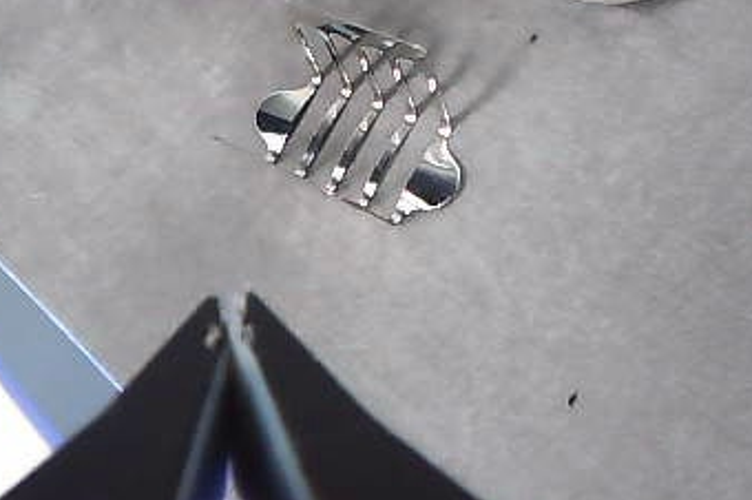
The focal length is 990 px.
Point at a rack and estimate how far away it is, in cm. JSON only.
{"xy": [359, 118], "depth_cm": 49.3}
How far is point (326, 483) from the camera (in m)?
0.08
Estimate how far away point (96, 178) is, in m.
0.55
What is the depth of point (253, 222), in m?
0.49
